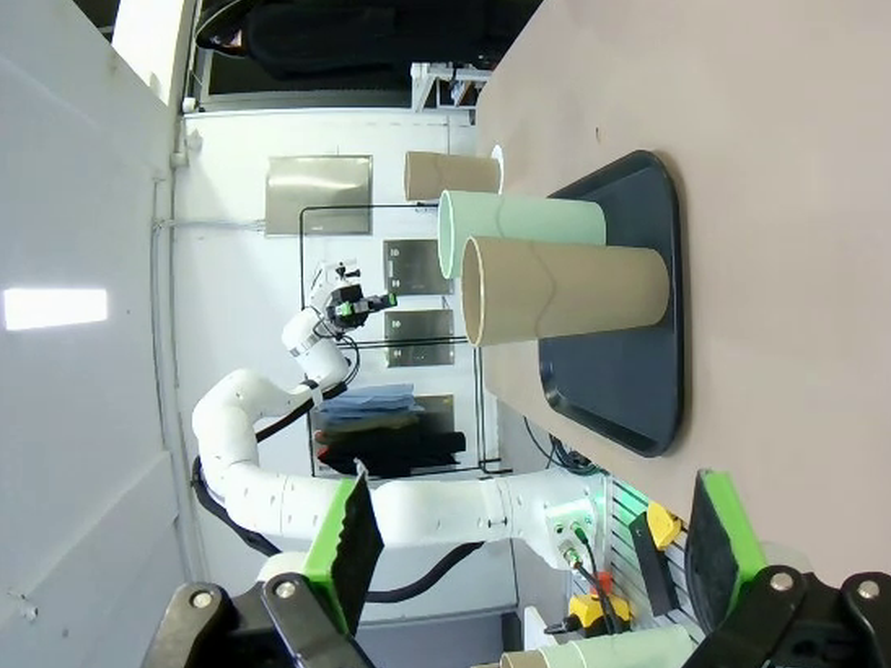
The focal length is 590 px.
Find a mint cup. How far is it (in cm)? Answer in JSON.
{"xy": [518, 217], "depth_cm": 54.7}
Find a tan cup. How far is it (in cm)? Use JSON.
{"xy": [567, 289], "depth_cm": 43.7}
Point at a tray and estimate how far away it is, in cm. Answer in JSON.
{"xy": [619, 380], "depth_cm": 56.2}
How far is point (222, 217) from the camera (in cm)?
391.1
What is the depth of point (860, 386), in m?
0.281
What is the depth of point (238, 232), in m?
3.946
